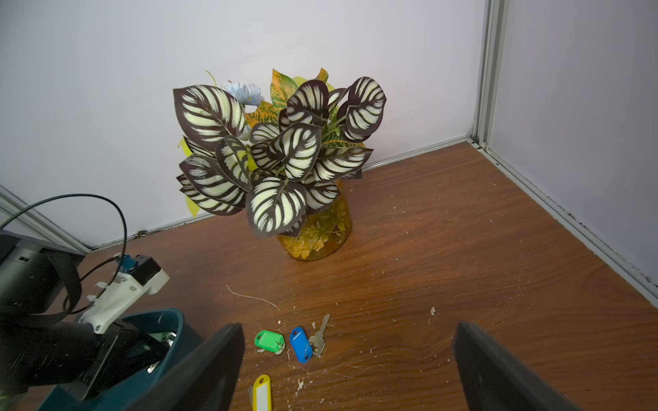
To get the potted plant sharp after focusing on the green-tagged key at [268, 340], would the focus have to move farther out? no
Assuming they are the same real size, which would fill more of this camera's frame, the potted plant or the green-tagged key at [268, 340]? the potted plant
